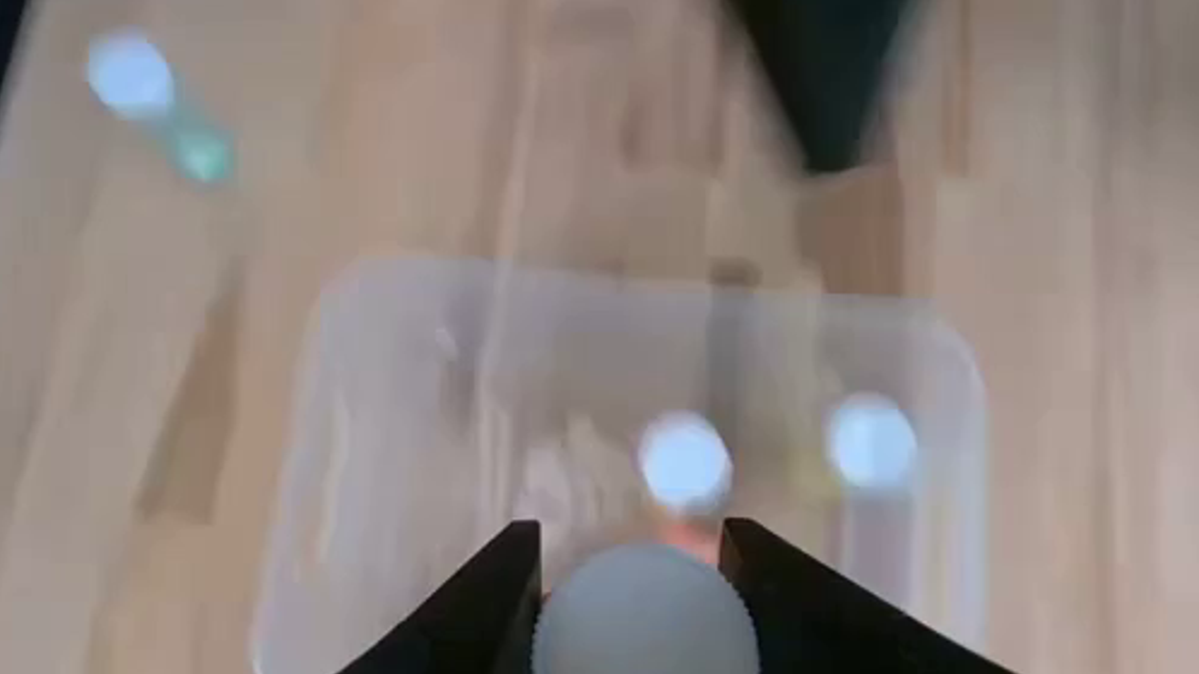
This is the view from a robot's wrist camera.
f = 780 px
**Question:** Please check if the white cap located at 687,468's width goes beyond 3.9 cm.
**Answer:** no

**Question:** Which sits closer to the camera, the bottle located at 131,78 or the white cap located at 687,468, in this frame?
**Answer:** the white cap

